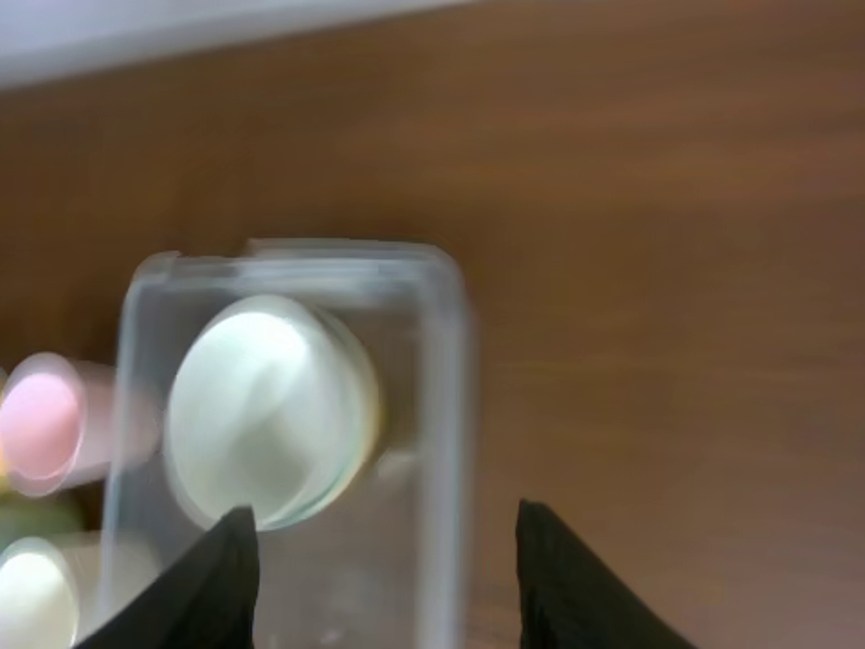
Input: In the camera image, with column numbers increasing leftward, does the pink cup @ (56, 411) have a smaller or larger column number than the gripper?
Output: larger
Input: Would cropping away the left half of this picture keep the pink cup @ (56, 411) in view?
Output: no
